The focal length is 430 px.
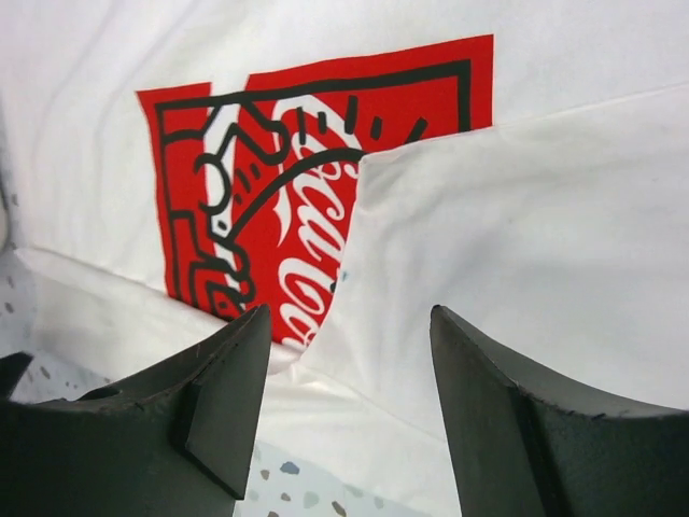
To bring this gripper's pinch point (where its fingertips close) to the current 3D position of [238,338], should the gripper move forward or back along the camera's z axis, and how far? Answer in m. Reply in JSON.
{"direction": "back", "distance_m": 0.041}

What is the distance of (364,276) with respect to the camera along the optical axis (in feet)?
0.850

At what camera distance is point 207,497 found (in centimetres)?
8.6

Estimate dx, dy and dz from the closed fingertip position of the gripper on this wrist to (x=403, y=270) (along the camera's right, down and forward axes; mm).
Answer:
(30, -15, 96)

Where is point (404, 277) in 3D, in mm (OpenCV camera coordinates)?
(30, 7, 246)

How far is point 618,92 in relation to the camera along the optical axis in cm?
18.0

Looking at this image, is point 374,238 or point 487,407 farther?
point 374,238

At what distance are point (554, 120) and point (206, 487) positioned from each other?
19.8cm

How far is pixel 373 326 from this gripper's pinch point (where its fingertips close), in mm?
117

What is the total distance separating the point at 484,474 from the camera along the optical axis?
88 millimetres

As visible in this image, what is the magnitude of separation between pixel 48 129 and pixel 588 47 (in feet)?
1.440

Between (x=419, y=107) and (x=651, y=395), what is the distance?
0.595 feet

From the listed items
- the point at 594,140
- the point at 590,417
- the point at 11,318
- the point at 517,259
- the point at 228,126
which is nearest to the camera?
the point at 590,417

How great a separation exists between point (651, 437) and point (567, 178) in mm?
177

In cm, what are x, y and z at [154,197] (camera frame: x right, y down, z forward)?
(-15.9, -5.4, 33.7)

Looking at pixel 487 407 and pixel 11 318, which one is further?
pixel 11 318

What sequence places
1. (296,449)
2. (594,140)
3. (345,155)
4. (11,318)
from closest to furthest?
(594,140), (345,155), (296,449), (11,318)

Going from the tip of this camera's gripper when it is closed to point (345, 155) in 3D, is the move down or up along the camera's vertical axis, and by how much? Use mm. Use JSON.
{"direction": "up", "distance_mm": 81}

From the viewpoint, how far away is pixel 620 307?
0.197 metres

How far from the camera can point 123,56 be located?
0.322 metres

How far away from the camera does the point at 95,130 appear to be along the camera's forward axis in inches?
14.04

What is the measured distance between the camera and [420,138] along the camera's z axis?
0.736 feet

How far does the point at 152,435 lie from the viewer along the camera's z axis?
0.062m

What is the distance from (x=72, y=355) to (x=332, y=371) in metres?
0.338

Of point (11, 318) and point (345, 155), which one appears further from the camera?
point (11, 318)

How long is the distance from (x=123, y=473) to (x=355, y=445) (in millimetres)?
255

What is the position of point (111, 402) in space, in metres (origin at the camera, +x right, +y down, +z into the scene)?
(-0.037, 0.021, 0.064)
